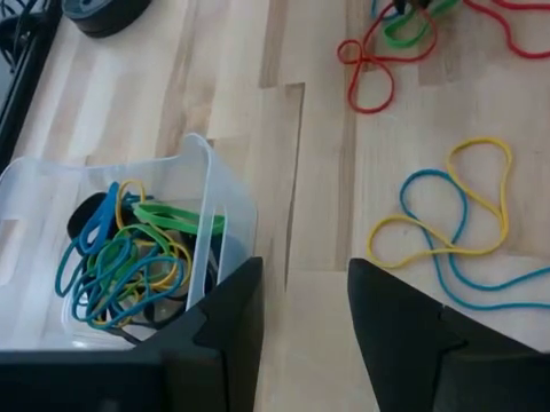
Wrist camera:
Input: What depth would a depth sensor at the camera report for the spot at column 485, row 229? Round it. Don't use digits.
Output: Twenty-two centimetres.
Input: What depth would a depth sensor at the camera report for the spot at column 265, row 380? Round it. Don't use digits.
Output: Twenty-four centimetres.
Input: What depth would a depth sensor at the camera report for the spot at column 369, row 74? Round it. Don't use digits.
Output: Twenty-nine centimetres.
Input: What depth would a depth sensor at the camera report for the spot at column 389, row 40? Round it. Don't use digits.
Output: Twenty-nine centimetres.
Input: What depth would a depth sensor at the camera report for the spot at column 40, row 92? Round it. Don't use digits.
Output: Forty-six centimetres.
